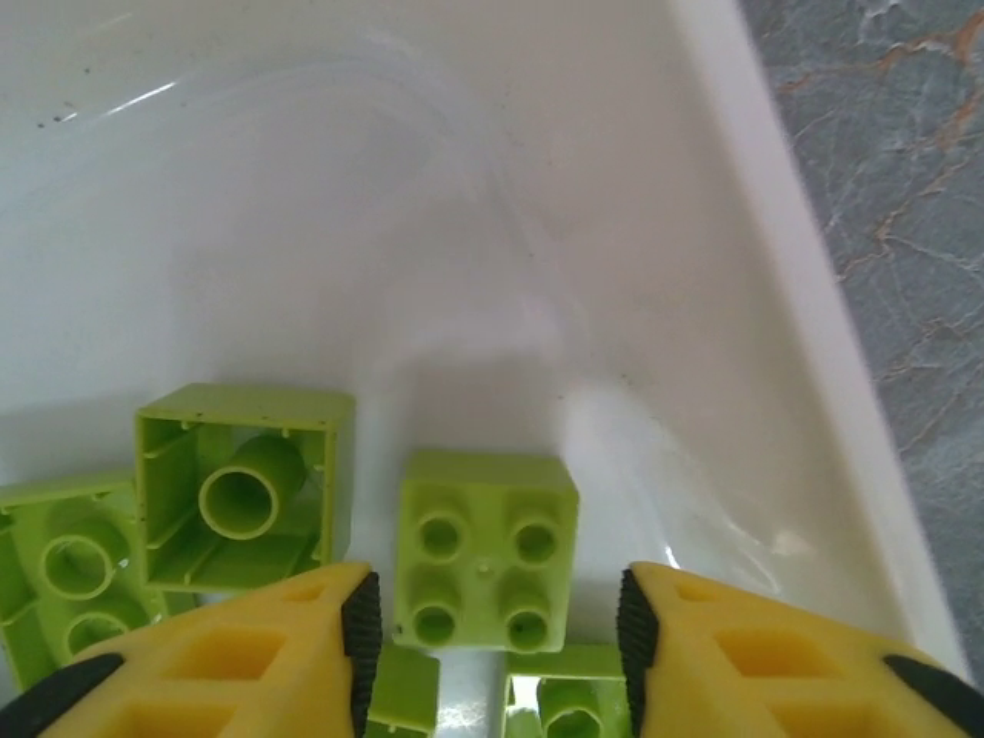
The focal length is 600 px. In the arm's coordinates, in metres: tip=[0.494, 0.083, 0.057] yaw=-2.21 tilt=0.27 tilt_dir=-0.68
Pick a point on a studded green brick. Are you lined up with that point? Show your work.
Studded green brick: at (486, 546)
Spot straight below the gripper: (499, 551)
Error right in the image ≈ -0.002 m
Error up in the image ≈ 0.001 m
Image right, in the arm's axes = (cos(yaw), sin(yaw)) = (cos(-2.21), sin(-2.21)) = (-0.597, -0.803)
Image up, in the arm's axes = (-sin(yaw), cos(yaw)) = (0.803, -0.597)
Move = error right × image right + error up × image up = -0.002 × (-0.597, -0.803) + 0.001 × (0.803, -0.597) = (0.002, 0.001) m
New position = tip + move = (0.494, 0.083) + (0.002, 0.001) = (0.496, 0.084) m
Length of the move = √(0.002² + 0.001²) = 0.002 m
Lined up (within 0.02 m)? 0.002 < 0.02, so yes
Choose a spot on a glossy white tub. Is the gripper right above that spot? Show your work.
Glossy white tub: at (800, 306)
Spot straight below the gripper: (499, 551)
Error right in the image ≈ 0.063 m
Error up in the image ≈ 0.042 m
Image right, in the arm's axes = (cos(yaw), sin(yaw)) = (cos(-2.21), sin(-2.21)) = (-0.597, -0.803)
Image up, in the arm's axes = (-sin(yaw), cos(yaw)) = (0.803, -0.597)
Move = error right × image right + error up × image up = 0.063 × (-0.597, -0.803) + 0.042 × (0.803, -0.597) = (-0.004, -0.076) m
New position = tip + move = (0.494, 0.083) + (-0.004, -0.076) = (0.490, 0.007) m
Length of the move = √((-0.004)² + (-0.076)²) = 0.076 m
Lined up (within 0.02 m)? 0.076 ≥ 0.02, so no
